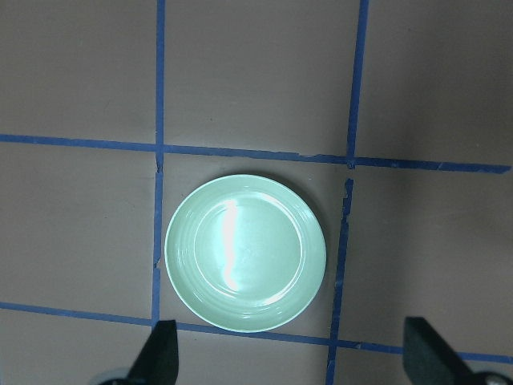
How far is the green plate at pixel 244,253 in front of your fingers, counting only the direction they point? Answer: Looks like 12.5 in.
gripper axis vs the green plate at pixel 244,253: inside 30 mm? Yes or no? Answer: no
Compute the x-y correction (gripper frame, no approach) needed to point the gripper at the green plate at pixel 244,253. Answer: Go 1.2 in left and 2.1 in down.
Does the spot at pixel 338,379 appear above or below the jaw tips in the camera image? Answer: The spot at pixel 338,379 appears below the jaw tips in the camera image.
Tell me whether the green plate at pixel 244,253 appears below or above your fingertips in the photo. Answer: The green plate at pixel 244,253 appears above the fingertips in the photo.
